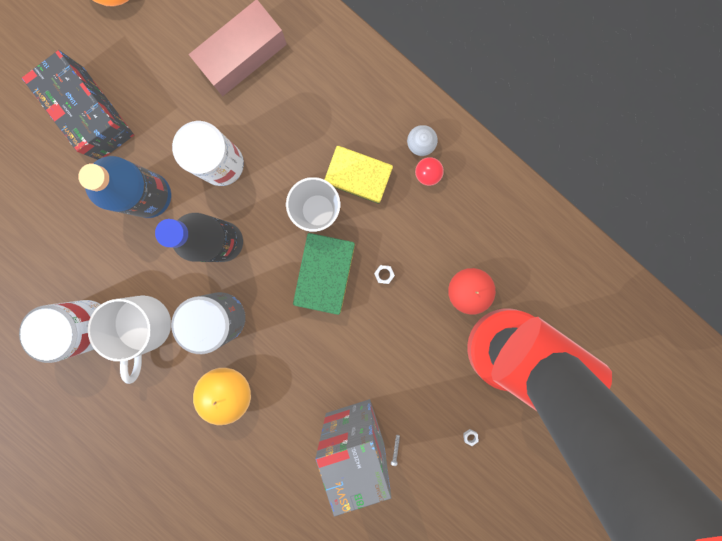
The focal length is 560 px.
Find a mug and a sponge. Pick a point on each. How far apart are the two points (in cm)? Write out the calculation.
Mug: at (128, 330), depth ~ 82.2 cm
Sponge: at (323, 273), depth ~ 78.9 cm
Offset across the image ~ 29.9 cm
Depth offset = 82.2 - 78.9 = 3.3 cm
Distance = sqrt(offset across the image**2 + depth offset**2) = sqrt(29.9**2 + 3.3**2) = 30.1 cm
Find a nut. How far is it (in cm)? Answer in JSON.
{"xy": [388, 279], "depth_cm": 81.2}
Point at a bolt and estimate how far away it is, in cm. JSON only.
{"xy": [395, 451], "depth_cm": 82.1}
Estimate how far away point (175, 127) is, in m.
0.822
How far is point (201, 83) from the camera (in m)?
0.821
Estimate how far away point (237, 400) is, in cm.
76.4
